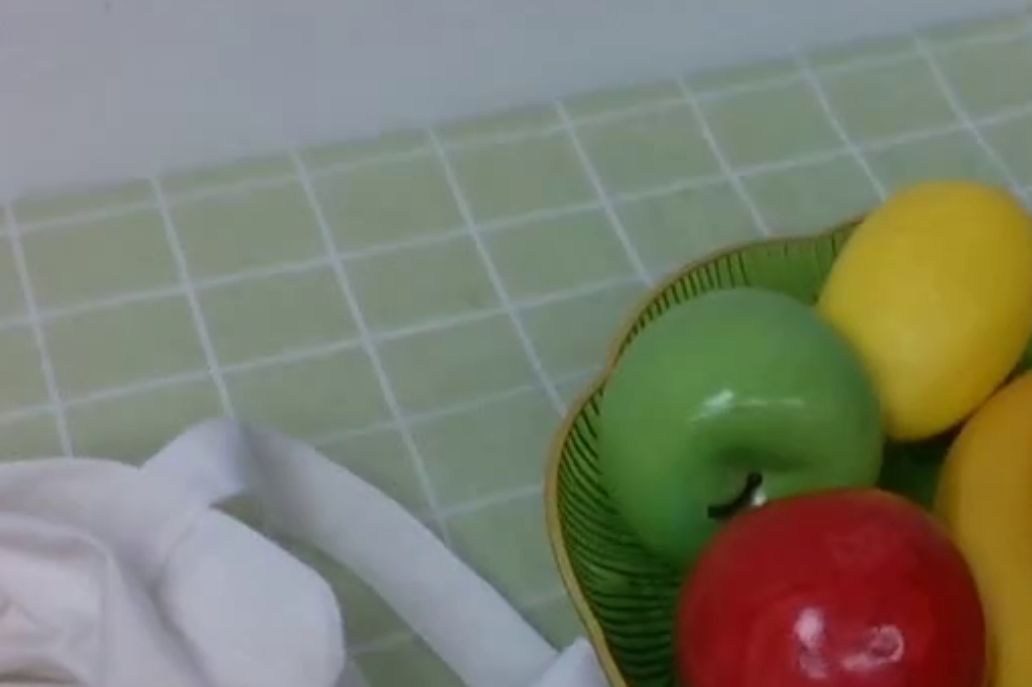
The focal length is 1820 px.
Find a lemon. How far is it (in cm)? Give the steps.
Position in the image: (932, 296)
Opposite edges: (890, 197), (994, 389)
Apparent size = √((994 − 890)² + (389 − 197)²) = 218 px
Physical size ≈ 6.4 cm
Distance = focal length × physical size / apparent size = 1820 × 6.4 / 218 = 53.4 cm
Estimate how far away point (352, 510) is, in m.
0.498
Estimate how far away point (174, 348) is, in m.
0.566
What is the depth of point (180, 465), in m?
0.450
